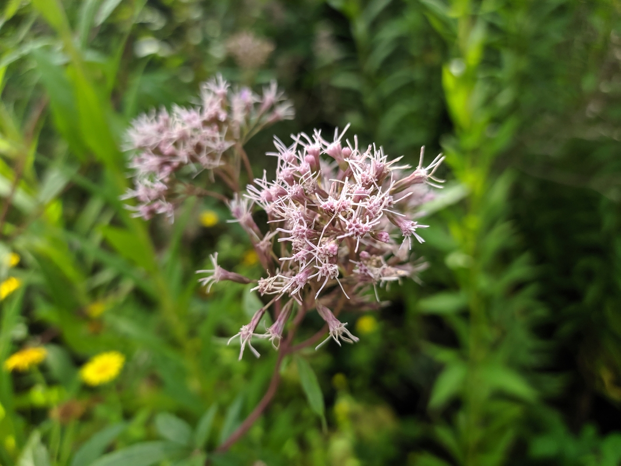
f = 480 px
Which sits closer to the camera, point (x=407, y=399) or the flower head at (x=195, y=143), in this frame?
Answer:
the flower head at (x=195, y=143)
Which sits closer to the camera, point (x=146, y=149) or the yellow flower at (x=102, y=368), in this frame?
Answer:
point (x=146, y=149)
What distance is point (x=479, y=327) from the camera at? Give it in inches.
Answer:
approx. 8.5 in
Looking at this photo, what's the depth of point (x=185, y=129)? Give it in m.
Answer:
approx. 0.144 m
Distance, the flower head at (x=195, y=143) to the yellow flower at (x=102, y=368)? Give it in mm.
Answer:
approx. 152 mm
